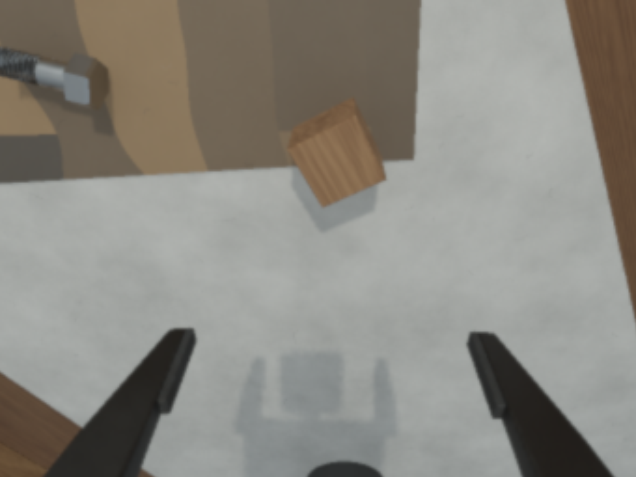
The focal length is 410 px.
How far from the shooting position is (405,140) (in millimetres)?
247

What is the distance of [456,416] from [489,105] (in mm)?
303

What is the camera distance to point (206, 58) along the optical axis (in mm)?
226

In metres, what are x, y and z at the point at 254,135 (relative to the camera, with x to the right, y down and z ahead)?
(-0.038, -0.063, 0.250)

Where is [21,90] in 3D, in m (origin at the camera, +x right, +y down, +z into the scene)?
(-0.171, -0.086, 0.241)

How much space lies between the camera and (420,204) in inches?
10.74

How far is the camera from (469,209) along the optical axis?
0.274m

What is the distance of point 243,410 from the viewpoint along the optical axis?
411 millimetres

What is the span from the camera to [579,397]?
0.379 m

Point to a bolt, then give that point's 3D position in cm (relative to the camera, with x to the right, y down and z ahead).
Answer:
[71,77], at (-12.5, -8.2, 21.1)

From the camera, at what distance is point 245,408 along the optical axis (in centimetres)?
41.0

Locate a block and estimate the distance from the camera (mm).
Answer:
(336,153), 216 mm

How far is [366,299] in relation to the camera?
32.2cm
